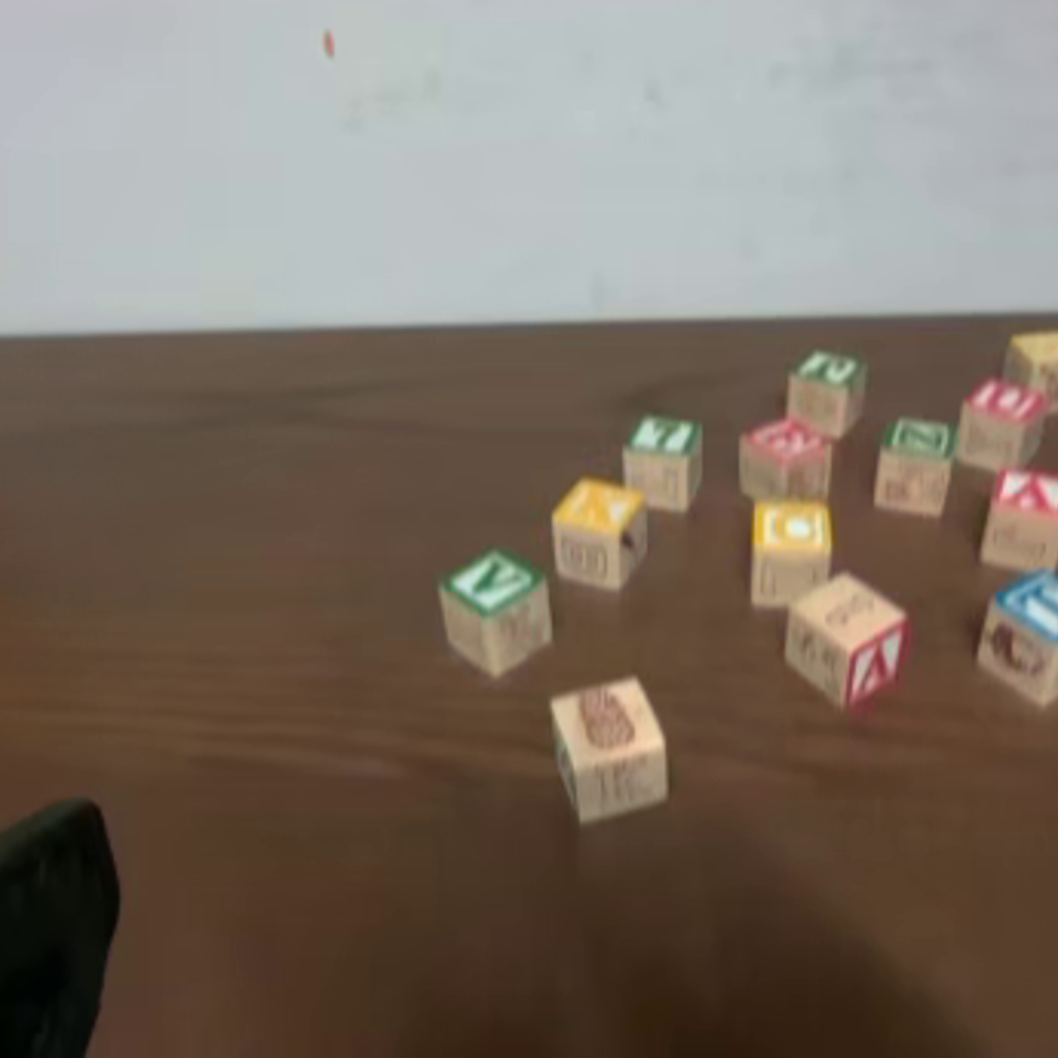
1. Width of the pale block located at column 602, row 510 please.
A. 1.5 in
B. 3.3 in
A.
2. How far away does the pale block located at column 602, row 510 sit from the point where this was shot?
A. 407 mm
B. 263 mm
A.
